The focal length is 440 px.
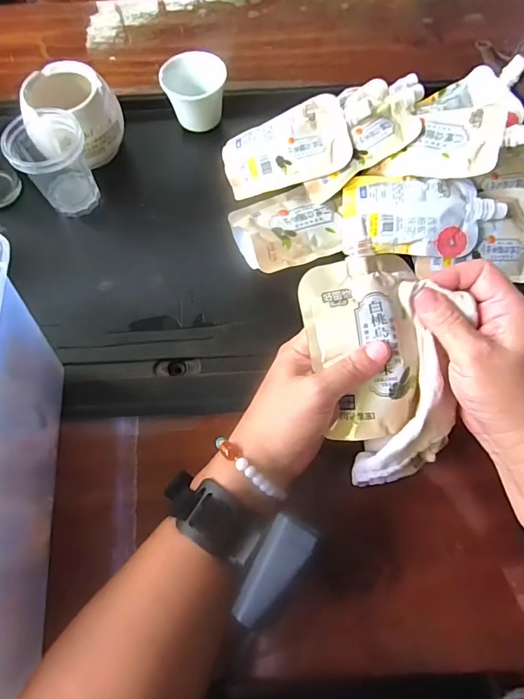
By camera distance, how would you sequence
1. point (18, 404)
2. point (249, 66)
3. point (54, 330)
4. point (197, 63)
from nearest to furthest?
point (18, 404) < point (54, 330) < point (197, 63) < point (249, 66)

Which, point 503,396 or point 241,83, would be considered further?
point 241,83

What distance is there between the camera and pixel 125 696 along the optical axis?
240 mm

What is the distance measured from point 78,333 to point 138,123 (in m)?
0.276

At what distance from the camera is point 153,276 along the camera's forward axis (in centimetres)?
44.7

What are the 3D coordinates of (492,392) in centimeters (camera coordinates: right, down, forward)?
(14.3, 2.7, 27.2)

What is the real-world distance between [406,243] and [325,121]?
0.148 m

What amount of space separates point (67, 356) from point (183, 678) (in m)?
0.265

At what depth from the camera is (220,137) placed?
0.514m

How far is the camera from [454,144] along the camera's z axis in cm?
42.3

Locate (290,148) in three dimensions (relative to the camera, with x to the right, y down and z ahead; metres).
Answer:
(0.029, -0.203, 0.442)

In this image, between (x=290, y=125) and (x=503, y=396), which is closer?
(x=503, y=396)

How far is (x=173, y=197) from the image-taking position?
483mm

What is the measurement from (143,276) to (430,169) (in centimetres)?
30.3

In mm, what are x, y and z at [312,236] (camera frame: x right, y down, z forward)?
(50, -111, 431)

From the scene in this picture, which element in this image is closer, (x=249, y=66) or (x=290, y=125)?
(x=290, y=125)

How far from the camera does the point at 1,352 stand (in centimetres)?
25.7

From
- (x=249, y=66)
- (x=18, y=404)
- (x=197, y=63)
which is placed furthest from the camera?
(x=249, y=66)

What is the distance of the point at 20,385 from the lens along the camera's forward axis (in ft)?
0.989

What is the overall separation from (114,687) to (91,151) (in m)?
0.463

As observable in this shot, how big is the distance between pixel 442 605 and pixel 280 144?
0.429m

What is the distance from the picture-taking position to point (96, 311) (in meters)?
0.426

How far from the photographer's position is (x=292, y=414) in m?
0.283
